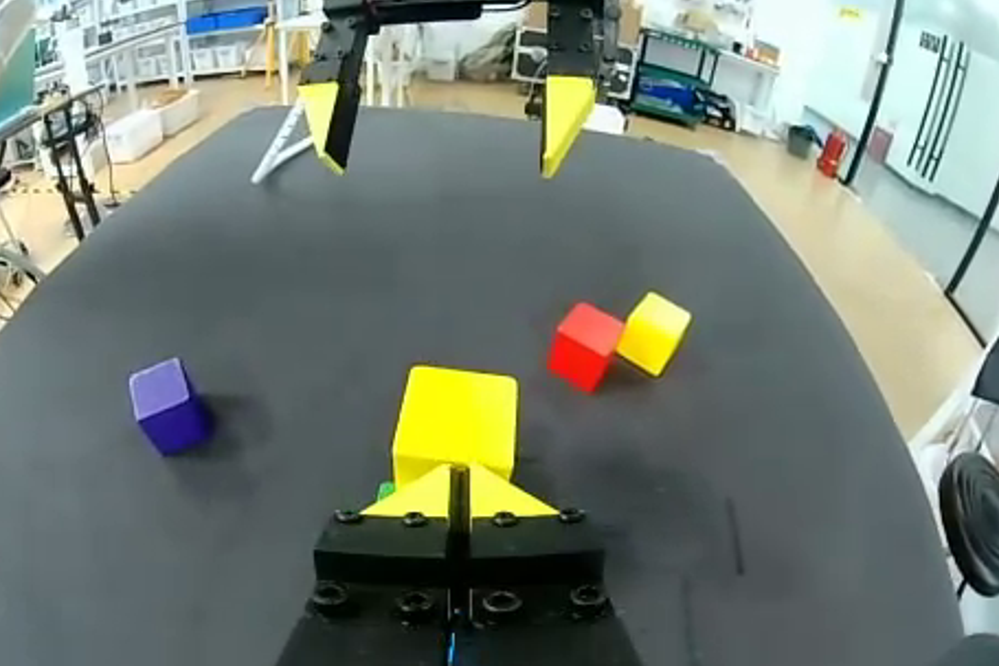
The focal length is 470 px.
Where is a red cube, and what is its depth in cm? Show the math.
Position in the image: (587, 337)
Edges: (566, 379), (601, 310)
Apparent span = √((601 - 566)² + (379 - 310)²) = 77 px
Real span ≈ 4.1 cm
Distance = focal length × real span / apparent span = 470 × 4.1 / 77 = 25.0 cm
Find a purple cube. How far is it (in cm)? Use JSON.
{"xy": [167, 405], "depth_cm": 17.0}
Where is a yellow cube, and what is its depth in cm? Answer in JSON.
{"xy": [655, 326], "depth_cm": 24.6}
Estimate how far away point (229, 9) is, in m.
3.349
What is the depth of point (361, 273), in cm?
30.3
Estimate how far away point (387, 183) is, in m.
0.406
